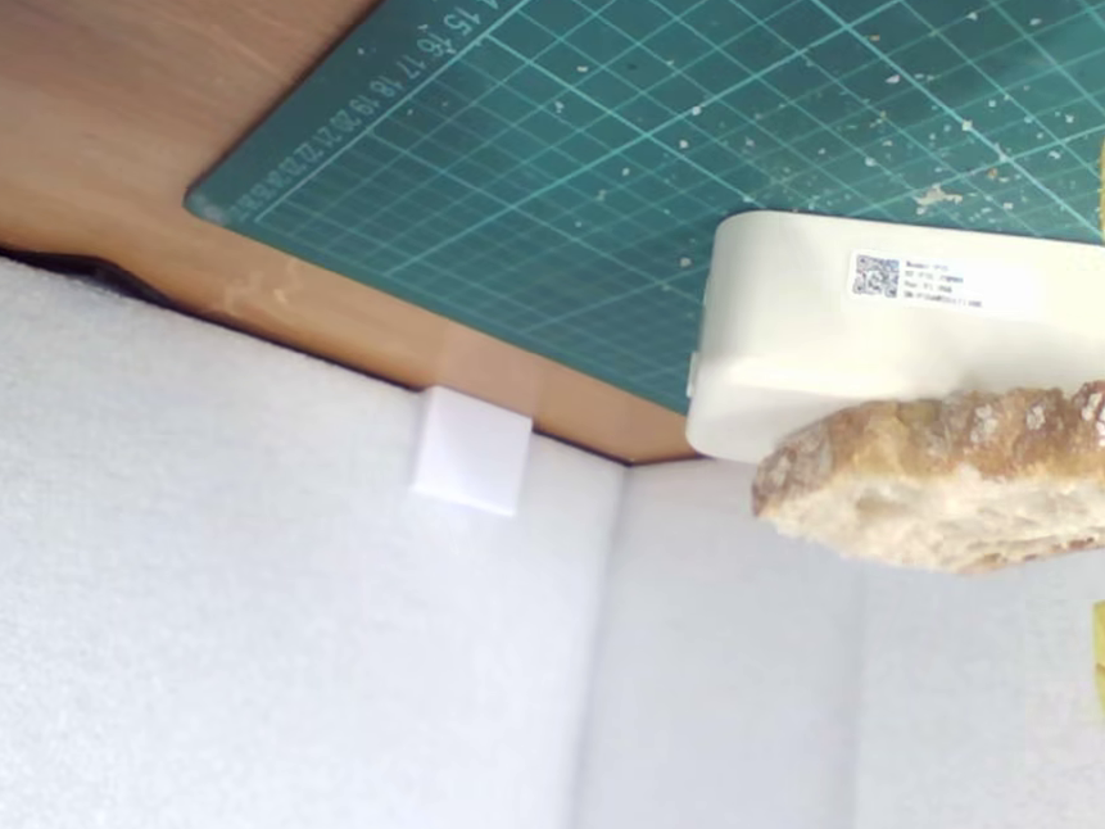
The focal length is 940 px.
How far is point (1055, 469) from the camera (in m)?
0.273
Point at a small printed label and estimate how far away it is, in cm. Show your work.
Location: (970, 286)
Edge pixels: (850, 273), (1038, 294)
Apparent size = √((1038 − 850)² + (294 − 273)²) = 189 px
Physical size ≈ 6.2 cm
Distance = focal length × physical size / apparent size = 940 × 6.2 / 189 = 30.8 cm
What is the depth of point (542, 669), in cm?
66.7
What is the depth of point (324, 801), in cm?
56.2
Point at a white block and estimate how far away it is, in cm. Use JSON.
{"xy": [475, 434], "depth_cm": 64.2}
